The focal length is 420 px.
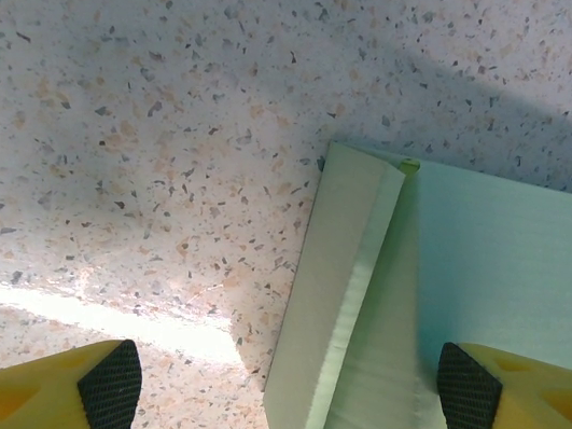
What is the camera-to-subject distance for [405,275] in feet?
0.328

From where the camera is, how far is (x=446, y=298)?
101mm

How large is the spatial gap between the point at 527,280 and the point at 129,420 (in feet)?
0.344

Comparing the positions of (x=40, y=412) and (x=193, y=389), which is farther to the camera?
(x=193, y=389)

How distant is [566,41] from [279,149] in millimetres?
117

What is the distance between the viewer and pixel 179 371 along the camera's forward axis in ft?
0.477

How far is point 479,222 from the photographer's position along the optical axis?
4.24 inches

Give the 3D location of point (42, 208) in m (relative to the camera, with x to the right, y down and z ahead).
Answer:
(-0.067, -0.002, 0.115)

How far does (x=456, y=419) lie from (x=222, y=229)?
8.2cm

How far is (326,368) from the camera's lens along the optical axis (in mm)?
112

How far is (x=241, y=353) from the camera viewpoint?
15.1 cm

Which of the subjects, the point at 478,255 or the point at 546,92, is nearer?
the point at 478,255

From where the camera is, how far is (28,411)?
61 millimetres

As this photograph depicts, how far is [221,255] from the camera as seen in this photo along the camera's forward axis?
13.7cm

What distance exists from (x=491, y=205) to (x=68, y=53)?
4.58 inches

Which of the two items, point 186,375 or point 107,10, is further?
point 186,375

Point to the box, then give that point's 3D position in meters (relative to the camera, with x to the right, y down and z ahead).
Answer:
(477,264), at (0.048, 0.013, 0.106)

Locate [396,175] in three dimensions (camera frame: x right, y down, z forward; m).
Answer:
(0.027, -0.009, 0.101)
